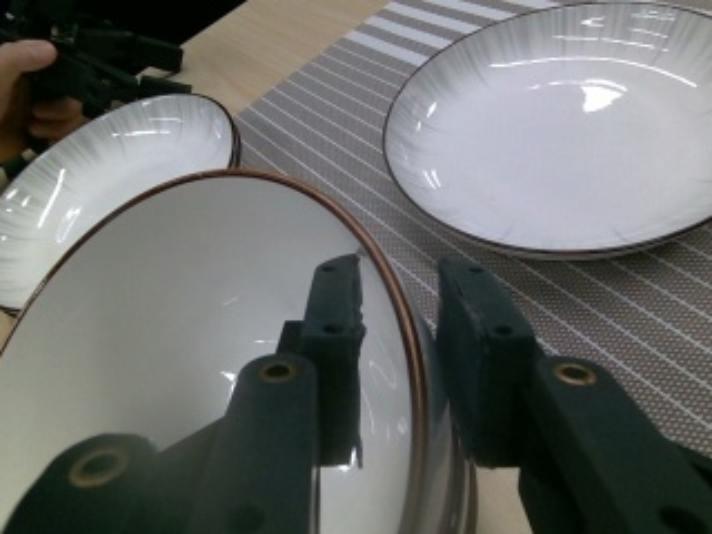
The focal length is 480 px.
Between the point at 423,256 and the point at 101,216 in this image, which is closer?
the point at 423,256

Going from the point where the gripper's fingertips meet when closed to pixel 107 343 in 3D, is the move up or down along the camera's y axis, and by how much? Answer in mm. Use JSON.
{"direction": "down", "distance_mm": 20}

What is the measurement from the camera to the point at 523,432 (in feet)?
0.246

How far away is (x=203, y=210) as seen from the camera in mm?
174

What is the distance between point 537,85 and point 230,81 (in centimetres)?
25.7

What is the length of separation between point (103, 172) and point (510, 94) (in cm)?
28.9

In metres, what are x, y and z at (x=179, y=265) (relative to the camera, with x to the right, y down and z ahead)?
(-0.066, 0.000, 0.180)

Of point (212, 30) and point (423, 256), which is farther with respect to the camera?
point (212, 30)

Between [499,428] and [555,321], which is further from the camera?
[555,321]

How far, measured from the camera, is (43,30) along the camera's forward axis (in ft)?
1.147

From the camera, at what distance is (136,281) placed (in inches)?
7.07

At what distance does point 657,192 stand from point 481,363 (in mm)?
193

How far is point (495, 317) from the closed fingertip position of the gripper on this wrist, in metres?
0.035

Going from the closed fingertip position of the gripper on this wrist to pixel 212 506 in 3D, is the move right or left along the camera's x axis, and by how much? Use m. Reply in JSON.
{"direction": "left", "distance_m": 0.024}

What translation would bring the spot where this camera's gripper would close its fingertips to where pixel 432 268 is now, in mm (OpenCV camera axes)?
(29, -8, 129)

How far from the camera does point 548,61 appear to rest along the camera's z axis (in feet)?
0.943

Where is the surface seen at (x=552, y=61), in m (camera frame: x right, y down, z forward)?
(0.117, -0.123, 0.286)

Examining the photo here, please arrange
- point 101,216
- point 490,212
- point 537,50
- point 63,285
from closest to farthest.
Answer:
point 63,285 < point 490,212 < point 537,50 < point 101,216

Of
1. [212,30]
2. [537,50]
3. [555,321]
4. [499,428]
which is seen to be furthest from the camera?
[212,30]

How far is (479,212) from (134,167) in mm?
255

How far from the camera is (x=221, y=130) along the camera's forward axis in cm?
31.2

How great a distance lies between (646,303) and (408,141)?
0.474ft

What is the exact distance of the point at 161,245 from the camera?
178 mm

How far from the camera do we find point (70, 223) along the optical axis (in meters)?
0.338

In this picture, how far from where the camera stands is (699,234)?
0.210m

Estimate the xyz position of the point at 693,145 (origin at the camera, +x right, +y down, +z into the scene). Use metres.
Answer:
(0.161, -0.058, 0.228)
